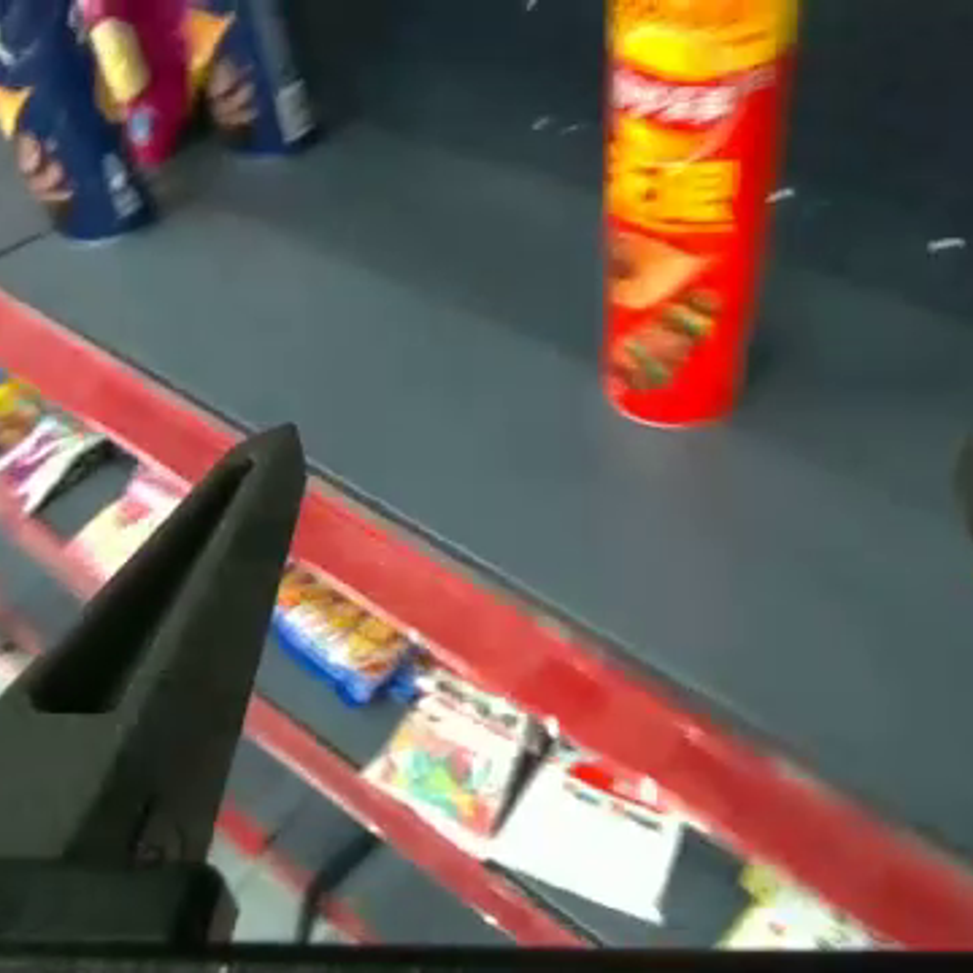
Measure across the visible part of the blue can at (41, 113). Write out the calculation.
Physical size ≈ 5.6 cm
Edge pixels: (4, 128), (94, 93)
Apparent size = sqrt((94 - 4)^2 + (128 - 93)^2) = 97 px
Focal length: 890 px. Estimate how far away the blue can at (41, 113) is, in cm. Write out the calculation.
Distance = focal length * physical size / apparent size = 890 * 5.6 / 97 = 51.4 cm
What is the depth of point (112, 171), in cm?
53.4
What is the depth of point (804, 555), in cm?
37.4
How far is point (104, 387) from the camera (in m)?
0.47
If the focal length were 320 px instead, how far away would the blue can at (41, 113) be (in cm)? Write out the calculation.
Distance = focal length * physical size / apparent size = 320 * 5.6 / 97 = 18.5 cm
